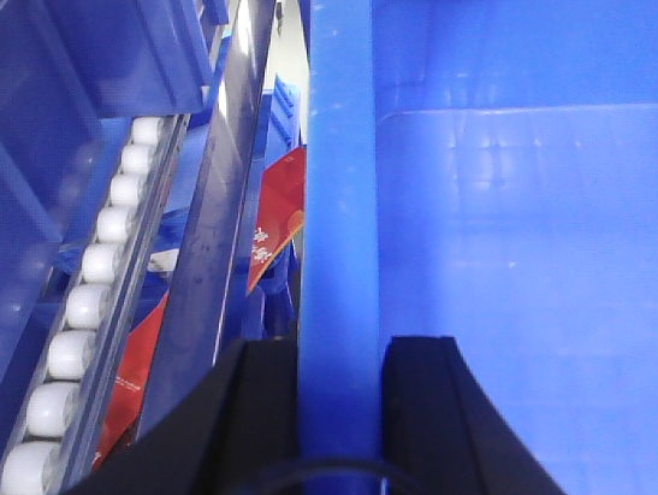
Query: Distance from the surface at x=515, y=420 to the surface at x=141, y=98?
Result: 391 millimeters
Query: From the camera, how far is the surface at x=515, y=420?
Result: 260 millimeters
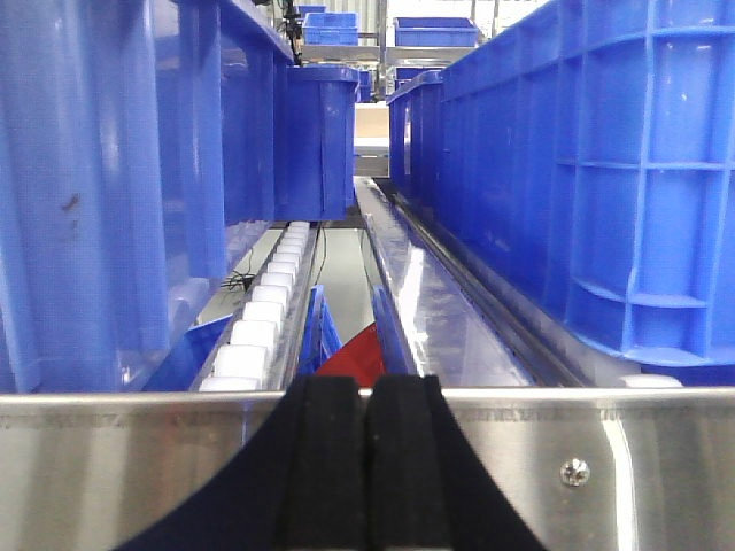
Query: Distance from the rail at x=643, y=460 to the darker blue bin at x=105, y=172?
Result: 211 millimeters
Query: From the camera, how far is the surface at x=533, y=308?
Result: 338 millimeters
